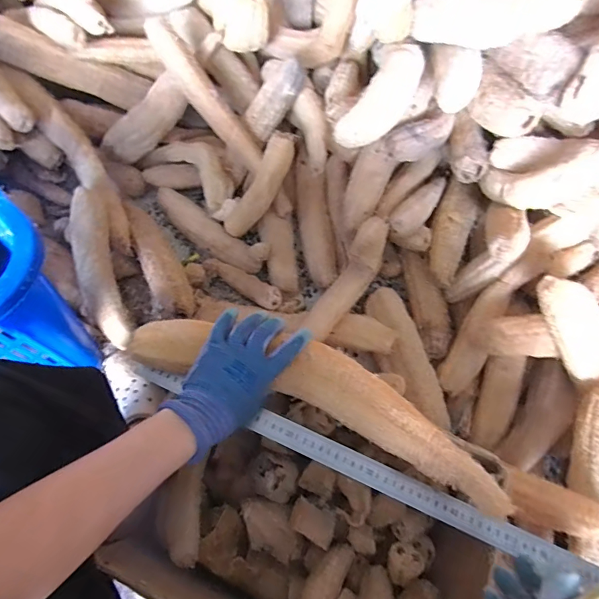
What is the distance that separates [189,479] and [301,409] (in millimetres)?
175

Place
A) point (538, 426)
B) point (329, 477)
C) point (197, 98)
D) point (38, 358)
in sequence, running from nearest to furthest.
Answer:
1. point (329, 477)
2. point (38, 358)
3. point (538, 426)
4. point (197, 98)

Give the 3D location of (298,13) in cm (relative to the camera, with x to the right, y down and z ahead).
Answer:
(-0.2, -67.7, 97.9)

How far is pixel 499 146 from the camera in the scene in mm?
754

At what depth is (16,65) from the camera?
0.854 metres

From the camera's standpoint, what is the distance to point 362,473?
46.8 cm

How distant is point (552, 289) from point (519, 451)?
28.0cm

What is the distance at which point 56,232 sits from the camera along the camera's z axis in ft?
2.932

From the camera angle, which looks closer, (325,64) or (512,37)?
(512,37)

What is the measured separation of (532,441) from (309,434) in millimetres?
443

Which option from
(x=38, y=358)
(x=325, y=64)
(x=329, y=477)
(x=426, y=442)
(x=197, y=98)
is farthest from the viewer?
(x=325, y=64)

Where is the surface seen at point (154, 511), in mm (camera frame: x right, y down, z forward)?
(-197, 288, 562)

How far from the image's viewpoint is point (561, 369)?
71.4 cm

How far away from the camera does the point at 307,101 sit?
0.879 metres

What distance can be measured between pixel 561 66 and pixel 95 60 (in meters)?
0.924

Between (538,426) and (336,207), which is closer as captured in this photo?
(538,426)

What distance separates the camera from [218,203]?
0.936m

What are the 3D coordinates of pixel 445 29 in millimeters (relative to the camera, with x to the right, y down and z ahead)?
(259, -478, 734)

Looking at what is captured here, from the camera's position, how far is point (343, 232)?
2.863 feet

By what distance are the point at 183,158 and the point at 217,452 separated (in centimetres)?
69.0

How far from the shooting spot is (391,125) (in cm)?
73.1

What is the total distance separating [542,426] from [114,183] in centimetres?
99.2
